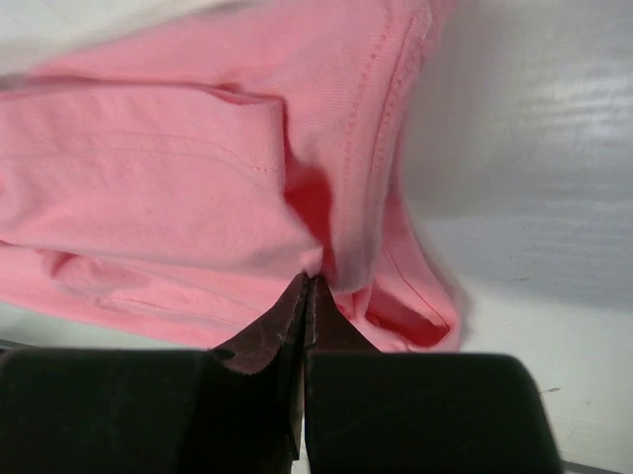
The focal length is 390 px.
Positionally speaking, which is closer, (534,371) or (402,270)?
(402,270)

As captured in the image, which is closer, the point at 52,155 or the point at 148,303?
the point at 52,155

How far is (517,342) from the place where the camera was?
0.175 metres

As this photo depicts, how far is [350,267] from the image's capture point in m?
0.143

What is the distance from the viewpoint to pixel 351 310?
168 mm

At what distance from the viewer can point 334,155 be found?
0.409ft

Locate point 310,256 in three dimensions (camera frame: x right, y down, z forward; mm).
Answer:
(-6, 8, 147)

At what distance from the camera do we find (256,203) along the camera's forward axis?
0.476 feet

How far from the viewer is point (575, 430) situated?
0.687ft

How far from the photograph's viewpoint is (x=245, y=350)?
0.077 m

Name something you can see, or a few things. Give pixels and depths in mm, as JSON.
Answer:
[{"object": "fabric", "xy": [158, 168], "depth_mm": 151}]

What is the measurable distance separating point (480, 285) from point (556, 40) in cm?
9.4

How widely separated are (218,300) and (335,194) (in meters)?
0.106

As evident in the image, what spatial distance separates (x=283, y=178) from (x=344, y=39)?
0.050 m

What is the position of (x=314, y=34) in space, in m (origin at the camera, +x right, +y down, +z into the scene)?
(-0.003, -0.055, 0.106)

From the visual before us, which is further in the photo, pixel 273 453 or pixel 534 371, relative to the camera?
pixel 534 371

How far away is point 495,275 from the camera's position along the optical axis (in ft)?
0.500

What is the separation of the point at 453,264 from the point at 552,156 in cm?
5.6
